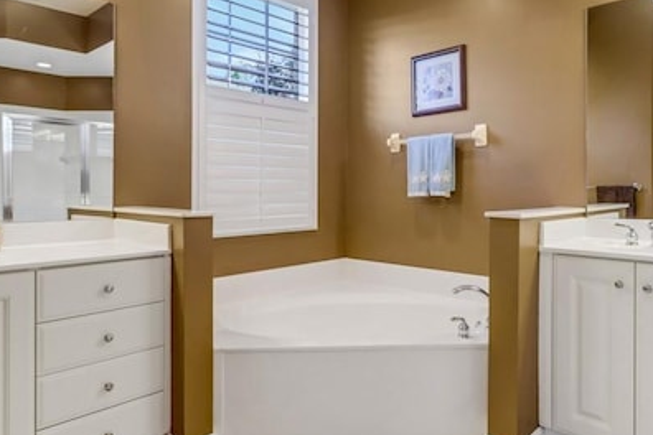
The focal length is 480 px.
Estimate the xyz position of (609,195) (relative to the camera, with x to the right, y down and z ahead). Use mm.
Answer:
(1358, -107, 2248)

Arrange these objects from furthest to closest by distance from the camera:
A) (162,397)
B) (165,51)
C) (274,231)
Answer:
(274,231) → (165,51) → (162,397)

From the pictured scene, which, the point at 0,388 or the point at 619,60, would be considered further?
the point at 619,60

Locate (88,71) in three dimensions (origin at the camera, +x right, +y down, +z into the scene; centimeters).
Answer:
(-109, -68, 226)

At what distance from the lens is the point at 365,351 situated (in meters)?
2.02

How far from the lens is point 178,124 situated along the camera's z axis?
2595 millimetres

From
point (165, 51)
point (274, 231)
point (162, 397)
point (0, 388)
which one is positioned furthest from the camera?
point (274, 231)

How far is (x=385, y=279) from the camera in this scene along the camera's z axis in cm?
322

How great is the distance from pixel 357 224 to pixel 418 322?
2.96ft

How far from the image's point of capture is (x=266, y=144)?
2.99 meters

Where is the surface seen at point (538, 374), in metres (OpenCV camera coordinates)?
(0.88, 0.65, 1.98)

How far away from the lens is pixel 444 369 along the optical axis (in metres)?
2.03

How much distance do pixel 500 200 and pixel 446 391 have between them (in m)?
1.16

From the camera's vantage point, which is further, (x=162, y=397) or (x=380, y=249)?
(x=380, y=249)

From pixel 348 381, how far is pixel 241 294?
1069 millimetres

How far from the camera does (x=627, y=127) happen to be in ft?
7.21

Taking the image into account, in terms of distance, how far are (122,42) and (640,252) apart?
2.45m

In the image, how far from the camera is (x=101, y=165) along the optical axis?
2321 millimetres

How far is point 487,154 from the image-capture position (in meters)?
2.74

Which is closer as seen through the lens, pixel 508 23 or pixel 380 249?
pixel 508 23

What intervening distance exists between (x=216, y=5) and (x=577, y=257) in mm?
2293

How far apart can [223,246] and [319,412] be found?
117 centimetres

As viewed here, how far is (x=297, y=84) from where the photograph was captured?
314 cm
